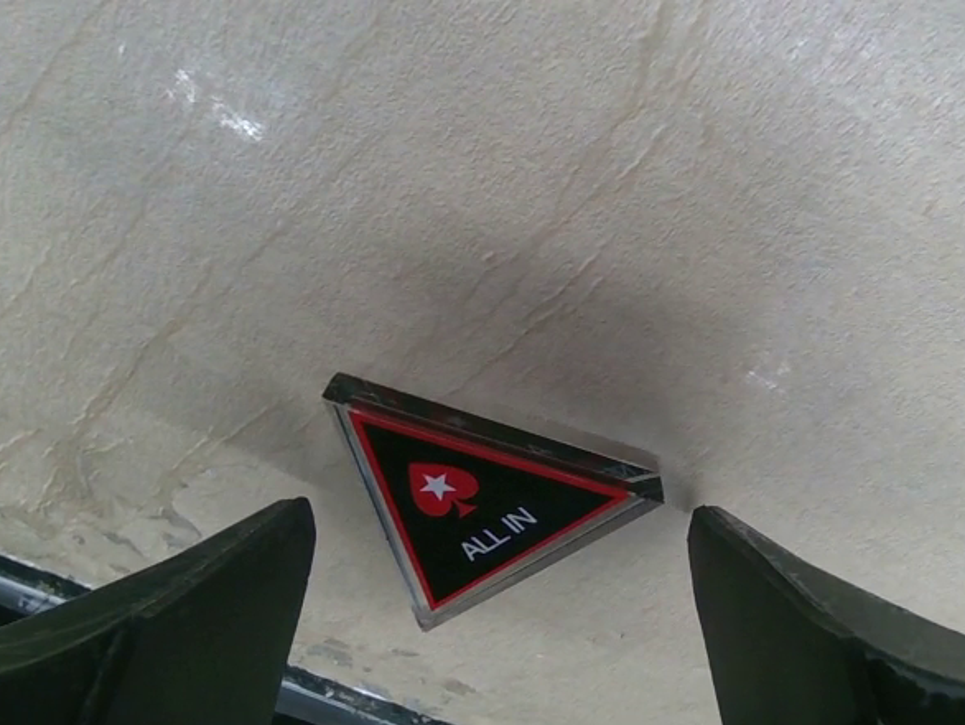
Input: How far off is the triangular token located at <493, 498> from the hand's fingertips (mm)?
Output: 4 millimetres
